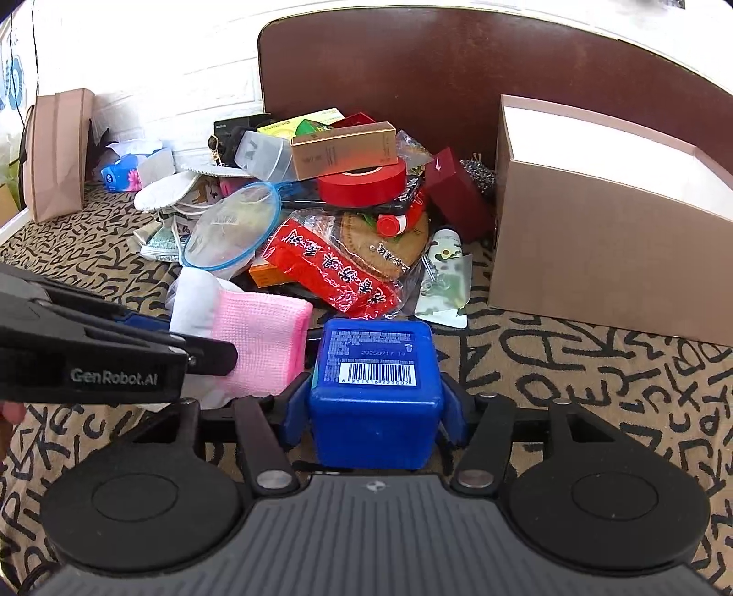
- Quick one: depth of the blue plastic box at x=376, y=390 in meters? Roughly is fine.
= 0.11
- What depth would a depth sensor at the camera report for the spot at x=248, y=22 in meters? Roughly is fine.
= 0.37
- The spot at x=573, y=470 is how far from the camera in meters? Roughly is fine.
= 0.05
